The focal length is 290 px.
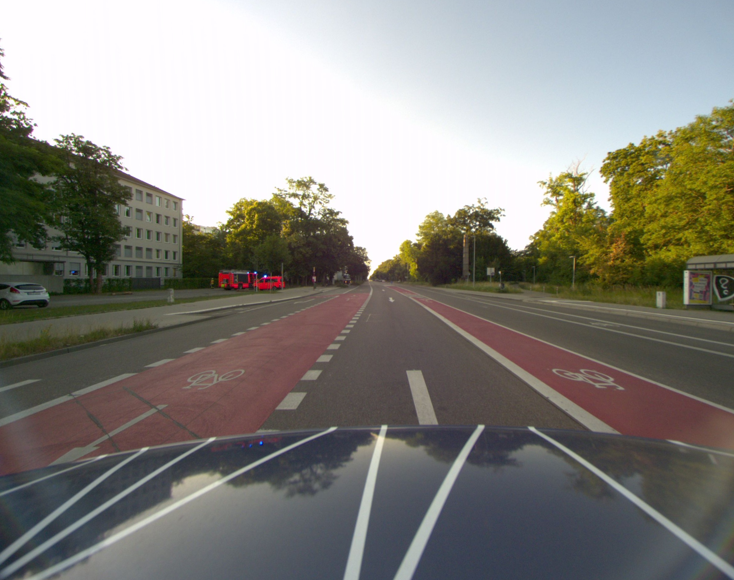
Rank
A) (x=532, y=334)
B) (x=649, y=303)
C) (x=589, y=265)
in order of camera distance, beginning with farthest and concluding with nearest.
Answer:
(x=589, y=265)
(x=649, y=303)
(x=532, y=334)

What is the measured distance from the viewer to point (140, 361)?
6.76 m

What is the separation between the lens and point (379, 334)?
350 inches

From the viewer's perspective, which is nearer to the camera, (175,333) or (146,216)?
(175,333)

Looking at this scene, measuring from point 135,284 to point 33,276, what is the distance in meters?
10.7

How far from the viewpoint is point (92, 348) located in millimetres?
7861

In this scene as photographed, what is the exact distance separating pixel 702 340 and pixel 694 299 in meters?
10.5

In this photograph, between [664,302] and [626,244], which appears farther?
[626,244]

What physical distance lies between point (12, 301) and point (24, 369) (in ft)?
49.7

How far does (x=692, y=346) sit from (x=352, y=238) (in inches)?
2045

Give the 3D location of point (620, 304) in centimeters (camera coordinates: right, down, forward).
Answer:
(1745, 99, 1856)

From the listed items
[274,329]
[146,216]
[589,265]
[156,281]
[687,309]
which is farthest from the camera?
[146,216]

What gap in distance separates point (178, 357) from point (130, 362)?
876mm

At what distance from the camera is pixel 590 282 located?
2986 cm

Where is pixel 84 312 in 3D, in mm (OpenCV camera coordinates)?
(-14337, 1123, 15607)

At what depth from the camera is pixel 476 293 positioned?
34913 millimetres

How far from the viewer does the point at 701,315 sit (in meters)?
12.9

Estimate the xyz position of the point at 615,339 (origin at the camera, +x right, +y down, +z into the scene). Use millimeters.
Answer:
(7335, 1463, 8016)

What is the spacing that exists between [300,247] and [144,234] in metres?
26.2

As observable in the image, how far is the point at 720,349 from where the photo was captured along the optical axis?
22.5 ft

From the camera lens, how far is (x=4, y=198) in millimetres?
14558

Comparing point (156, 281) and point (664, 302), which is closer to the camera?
point (664, 302)

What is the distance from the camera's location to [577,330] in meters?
9.57
